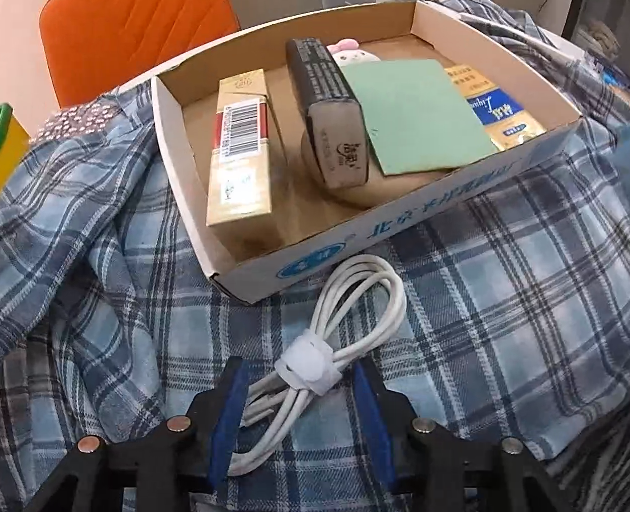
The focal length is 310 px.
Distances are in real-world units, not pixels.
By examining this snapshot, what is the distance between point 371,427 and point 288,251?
0.214 ft

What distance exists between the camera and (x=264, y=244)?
4.42 inches

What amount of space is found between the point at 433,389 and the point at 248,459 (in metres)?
0.08

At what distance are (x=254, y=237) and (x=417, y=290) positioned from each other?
0.08 m

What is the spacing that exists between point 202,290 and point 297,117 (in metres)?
0.12

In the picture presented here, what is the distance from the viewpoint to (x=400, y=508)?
82mm

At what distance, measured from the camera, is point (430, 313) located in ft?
0.43

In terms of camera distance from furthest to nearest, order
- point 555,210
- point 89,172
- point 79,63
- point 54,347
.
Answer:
point 79,63 → point 89,172 → point 555,210 → point 54,347

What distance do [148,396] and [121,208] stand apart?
11.2 cm

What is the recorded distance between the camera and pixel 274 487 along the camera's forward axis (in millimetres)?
97

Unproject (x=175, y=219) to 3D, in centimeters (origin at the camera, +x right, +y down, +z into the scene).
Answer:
(-7.9, -2.2, 16.5)

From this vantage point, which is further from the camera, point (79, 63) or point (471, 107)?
point (79, 63)

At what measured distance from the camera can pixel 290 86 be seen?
0.20 meters

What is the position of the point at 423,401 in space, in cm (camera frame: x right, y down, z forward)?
(4.7, 6.0, 11.5)

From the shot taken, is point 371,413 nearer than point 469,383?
Yes

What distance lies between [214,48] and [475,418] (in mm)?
275

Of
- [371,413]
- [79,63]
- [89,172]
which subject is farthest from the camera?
[79,63]

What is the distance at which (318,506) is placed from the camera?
0.09m

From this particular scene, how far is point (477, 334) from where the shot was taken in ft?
0.41

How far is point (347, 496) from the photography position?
0.300 feet

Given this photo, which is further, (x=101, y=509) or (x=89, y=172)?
(x=89, y=172)

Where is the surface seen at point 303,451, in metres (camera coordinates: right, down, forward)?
(-0.004, 0.081, 0.111)

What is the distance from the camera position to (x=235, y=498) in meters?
0.09
